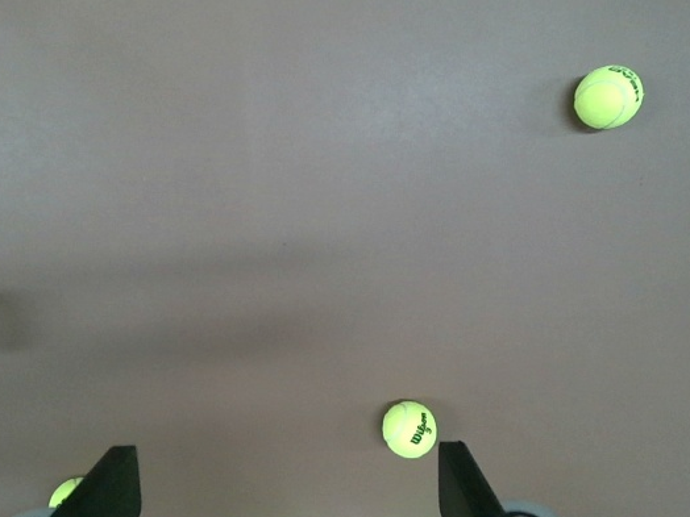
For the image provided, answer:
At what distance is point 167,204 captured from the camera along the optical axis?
2.048 ft

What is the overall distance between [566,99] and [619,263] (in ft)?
0.697

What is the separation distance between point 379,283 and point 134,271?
313mm

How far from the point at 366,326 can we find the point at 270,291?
0.430 ft

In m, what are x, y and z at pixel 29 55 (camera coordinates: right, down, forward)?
(-0.376, -0.242, 0.589)

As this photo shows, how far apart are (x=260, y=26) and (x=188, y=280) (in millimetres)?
318

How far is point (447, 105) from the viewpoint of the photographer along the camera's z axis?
0.605 metres

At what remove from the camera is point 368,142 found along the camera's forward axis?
2.006 ft

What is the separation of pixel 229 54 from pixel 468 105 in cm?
28.5

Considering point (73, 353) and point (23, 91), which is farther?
point (73, 353)

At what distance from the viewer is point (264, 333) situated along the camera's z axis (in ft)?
2.155

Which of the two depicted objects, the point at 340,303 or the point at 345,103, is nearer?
the point at 345,103

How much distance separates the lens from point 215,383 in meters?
0.670

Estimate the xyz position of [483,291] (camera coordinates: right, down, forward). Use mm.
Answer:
(174, 42, 648)

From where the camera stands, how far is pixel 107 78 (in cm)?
59.5

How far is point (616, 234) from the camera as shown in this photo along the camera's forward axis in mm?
635

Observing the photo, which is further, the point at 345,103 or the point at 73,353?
the point at 73,353

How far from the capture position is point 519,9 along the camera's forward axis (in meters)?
0.585

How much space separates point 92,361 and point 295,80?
0.450 meters

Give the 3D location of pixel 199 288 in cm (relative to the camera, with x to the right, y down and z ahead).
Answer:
(-18.7, 3.9, 64.5)

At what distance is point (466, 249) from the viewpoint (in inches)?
25.11
